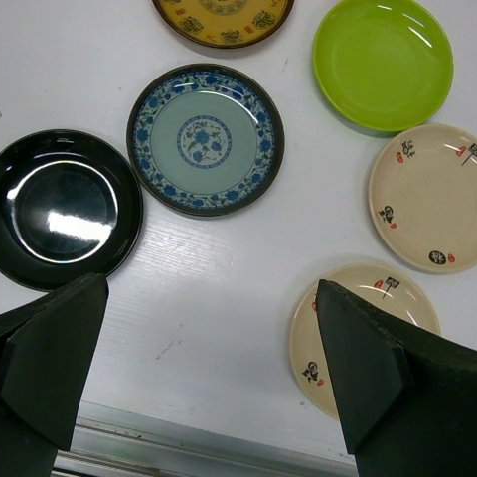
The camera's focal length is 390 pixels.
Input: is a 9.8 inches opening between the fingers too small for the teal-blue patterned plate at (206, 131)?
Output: no
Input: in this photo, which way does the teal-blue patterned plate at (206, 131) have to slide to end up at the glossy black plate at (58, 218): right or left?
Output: left
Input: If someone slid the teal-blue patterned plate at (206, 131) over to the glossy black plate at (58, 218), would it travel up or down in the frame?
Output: down
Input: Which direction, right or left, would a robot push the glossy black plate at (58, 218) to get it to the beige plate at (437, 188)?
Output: right
